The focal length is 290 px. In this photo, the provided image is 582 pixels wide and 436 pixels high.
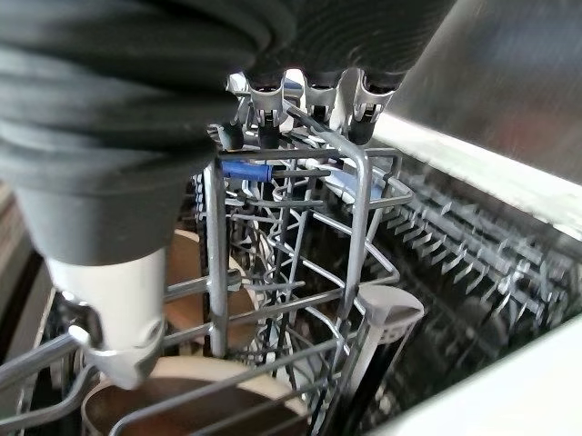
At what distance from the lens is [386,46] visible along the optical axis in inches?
2.94

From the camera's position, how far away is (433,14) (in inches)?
2.65

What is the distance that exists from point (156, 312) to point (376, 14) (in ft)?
0.312

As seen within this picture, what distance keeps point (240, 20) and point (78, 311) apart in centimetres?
7.9

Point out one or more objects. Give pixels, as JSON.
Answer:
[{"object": "top wire", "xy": [358, 237]}]

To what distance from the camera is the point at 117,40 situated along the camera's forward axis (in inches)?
1.68

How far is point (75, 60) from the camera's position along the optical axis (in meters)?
0.043

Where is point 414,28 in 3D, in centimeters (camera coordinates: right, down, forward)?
(3.3, -5.0, 7.0)

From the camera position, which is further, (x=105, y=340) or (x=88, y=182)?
(x=105, y=340)

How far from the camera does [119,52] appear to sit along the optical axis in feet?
0.144

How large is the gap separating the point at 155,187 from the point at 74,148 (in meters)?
0.015

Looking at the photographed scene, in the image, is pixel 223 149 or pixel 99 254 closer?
pixel 99 254

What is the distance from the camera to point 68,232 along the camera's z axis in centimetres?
6.2

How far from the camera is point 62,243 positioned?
6.4 centimetres

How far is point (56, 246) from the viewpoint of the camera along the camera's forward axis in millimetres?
65

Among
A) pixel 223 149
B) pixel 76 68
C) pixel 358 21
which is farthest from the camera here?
pixel 223 149

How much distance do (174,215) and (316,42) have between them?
0.054 meters

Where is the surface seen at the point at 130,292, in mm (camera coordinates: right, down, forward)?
(-39, 16, 77)
